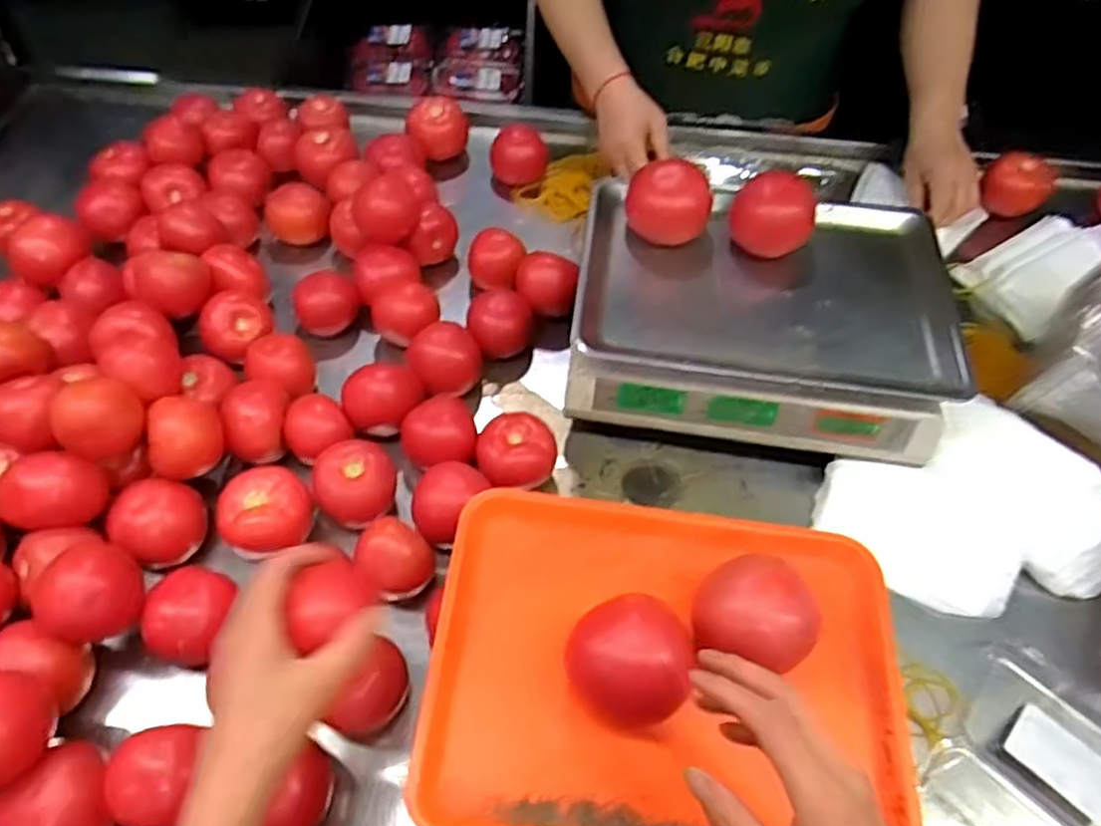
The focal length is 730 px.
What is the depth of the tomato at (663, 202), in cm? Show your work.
Endpoints: (669, 157), (669, 247)
Real size ≈ 8.8 cm
Size in the image = 247 − 157 = 90 px
Distance = focal length × real size ÷ size in the image = 730 × 8.8 ÷ 90 = 71.4 cm
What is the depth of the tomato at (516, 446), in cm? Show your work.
Endpoints: (474, 452), (558, 452)
Real size ≈ 7.6 cm
Size in the image = 558 − 474 = 84 px
Distance = focal length × real size ÷ size in the image = 730 × 7.6 ÷ 84 = 66.0 cm
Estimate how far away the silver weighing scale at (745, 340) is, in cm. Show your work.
Endpoints: (570, 334), (978, 389)
Real size ≈ 39.5 cm
Size in the image = √((978 − 570)² + (389 − 334)²) = 412 px
Distance = focal length × real size ÷ size in the image = 730 × 39.5 ÷ 412 = 70.0 cm
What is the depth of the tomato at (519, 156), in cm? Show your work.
Endpoints: (519, 124), (519, 188)
Real size ≈ 8.0 cm
Size in the image = 188 − 124 = 64 px
Distance = focal length × real size ÷ size in the image = 730 × 8.0 ÷ 64 = 91.2 cm
